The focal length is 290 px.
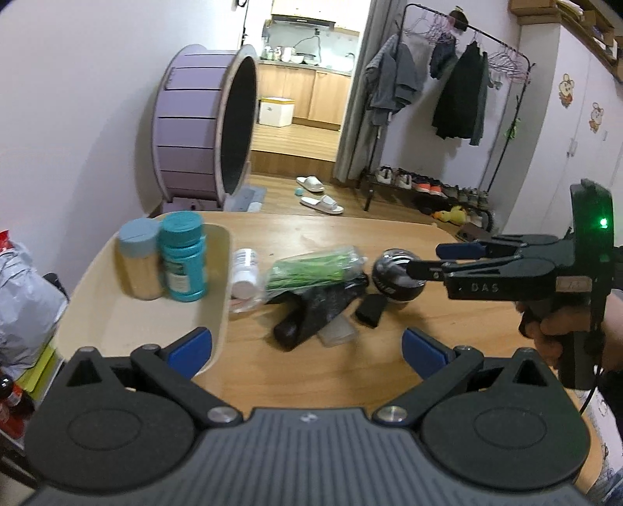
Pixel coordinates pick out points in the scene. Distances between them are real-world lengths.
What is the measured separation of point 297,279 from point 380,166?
6.373 ft

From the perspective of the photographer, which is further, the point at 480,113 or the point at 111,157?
the point at 480,113

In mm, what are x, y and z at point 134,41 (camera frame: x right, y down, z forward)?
(-654, -832, 701)

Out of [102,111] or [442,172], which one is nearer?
[102,111]

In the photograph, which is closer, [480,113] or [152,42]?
[152,42]

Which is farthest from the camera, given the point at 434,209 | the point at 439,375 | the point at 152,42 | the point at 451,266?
the point at 434,209

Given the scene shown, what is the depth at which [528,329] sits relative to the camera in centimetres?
19.5

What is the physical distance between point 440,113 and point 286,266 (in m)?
1.982

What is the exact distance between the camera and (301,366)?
26.5 centimetres

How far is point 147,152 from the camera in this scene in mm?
1114

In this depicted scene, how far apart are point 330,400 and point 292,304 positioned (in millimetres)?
125

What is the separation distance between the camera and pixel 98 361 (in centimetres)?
7.5

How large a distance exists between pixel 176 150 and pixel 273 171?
4.059 ft

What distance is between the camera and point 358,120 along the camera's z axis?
5.955 feet

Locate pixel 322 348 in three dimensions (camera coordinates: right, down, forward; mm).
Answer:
(15, 88, 286)

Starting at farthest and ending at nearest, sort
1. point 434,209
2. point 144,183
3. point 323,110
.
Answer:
point 323,110
point 434,209
point 144,183

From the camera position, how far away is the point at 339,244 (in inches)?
17.98

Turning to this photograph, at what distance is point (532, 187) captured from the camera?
1.585 metres

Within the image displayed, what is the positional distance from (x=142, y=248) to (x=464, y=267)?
11.32 inches

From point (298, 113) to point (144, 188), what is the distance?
2613 millimetres

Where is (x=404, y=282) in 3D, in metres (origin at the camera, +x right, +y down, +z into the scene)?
(0.113, 0.024, 0.329)

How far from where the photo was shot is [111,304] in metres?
0.257

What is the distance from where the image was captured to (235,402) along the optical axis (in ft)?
0.726
